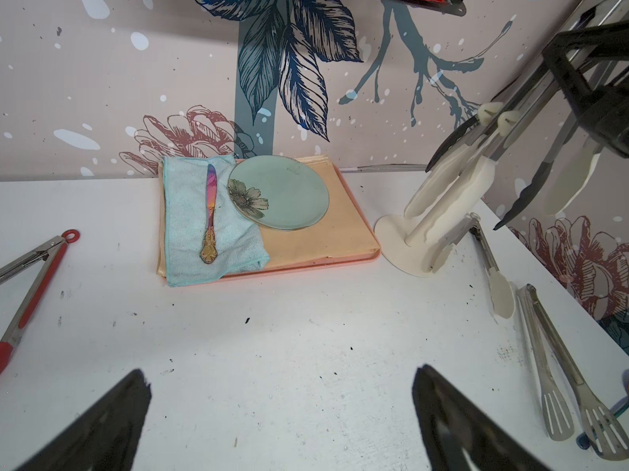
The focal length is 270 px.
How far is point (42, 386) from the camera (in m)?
0.287
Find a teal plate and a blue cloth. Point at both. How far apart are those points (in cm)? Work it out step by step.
Teal plate: pixel (276, 190), depth ≈ 53.0 cm
Blue cloth: pixel (242, 256), depth ≈ 38.9 cm
Gap across the image ≈ 12.1 cm
Depth gap = 53.0 - 38.9 = 14.1 cm
Distance = √(gap across the image² + depth gap²) = √(12.1² + 14.1²) = 18.6 cm
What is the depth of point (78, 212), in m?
0.432
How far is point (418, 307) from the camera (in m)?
0.438
